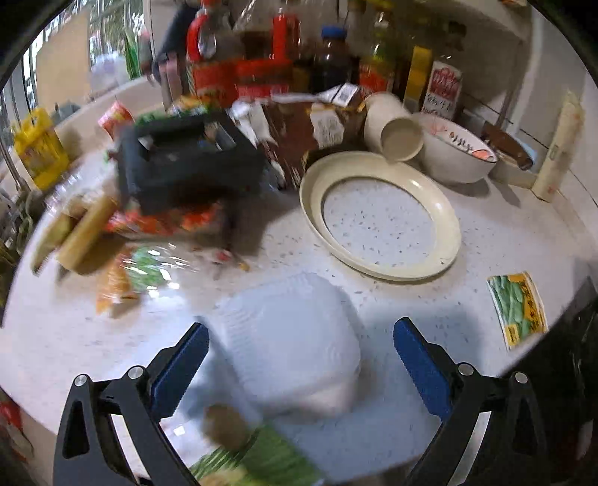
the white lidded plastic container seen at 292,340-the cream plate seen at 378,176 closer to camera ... the white lidded plastic container
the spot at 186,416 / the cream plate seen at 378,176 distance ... 26 cm
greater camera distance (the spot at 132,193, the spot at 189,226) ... the spot at 189,226
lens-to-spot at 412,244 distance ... 18 cm
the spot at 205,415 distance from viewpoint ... 9 cm
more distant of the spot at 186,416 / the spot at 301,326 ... the spot at 301,326
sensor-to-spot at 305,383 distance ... 12 cm
